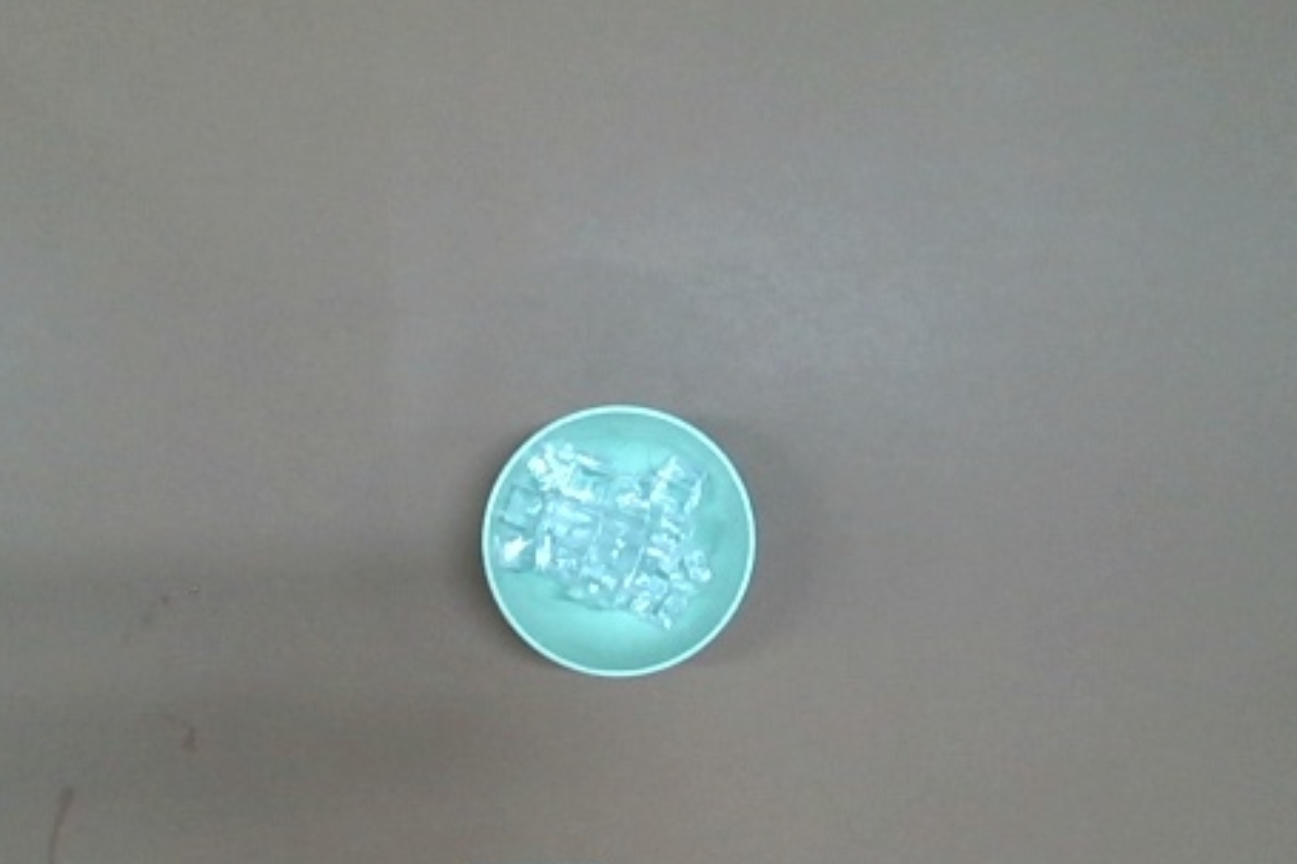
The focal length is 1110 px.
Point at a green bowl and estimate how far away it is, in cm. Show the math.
Position in the image: (611, 643)
Endpoints: (618, 406), (618, 674)
Size in the image = 674 - 406 = 268 px
True size ≈ 13.8 cm
Distance = focal length × true size / size in the image = 1110 × 13.8 / 268 = 57.2 cm
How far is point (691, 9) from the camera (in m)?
0.563
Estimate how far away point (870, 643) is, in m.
0.610
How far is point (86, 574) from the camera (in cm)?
59.8
